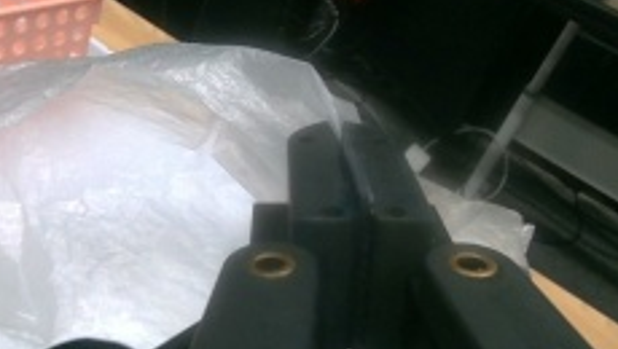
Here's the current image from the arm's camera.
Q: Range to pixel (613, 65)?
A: about 1.45 m
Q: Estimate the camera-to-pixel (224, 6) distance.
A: about 1.55 m
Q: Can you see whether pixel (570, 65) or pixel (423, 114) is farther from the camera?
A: pixel (423, 114)
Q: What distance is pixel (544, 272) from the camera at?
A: about 1.60 m
